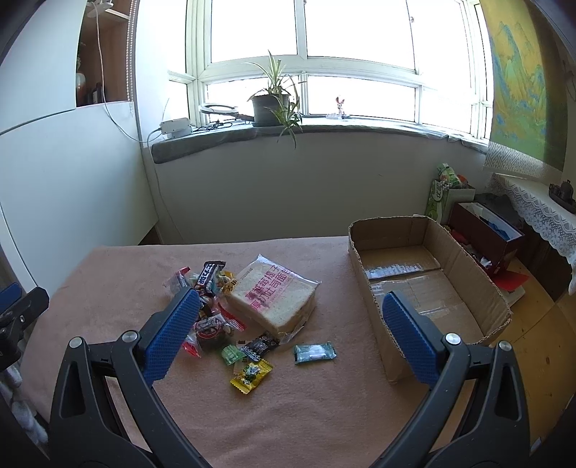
the spot at (127, 373) depth - 0.04 m
farther of the spot at (222, 342) and the spot at (443, 149) - the spot at (443, 149)
range to the spot at (213, 297) - 0.30 m
the spot at (224, 413) depth from viewpoint - 0.16 m
depth at the spot at (133, 325) - 0.25 m
the spot at (134, 272) z distance from camera - 0.35 m
the spot at (443, 149) distance from the spot at (222, 342) - 0.99 m
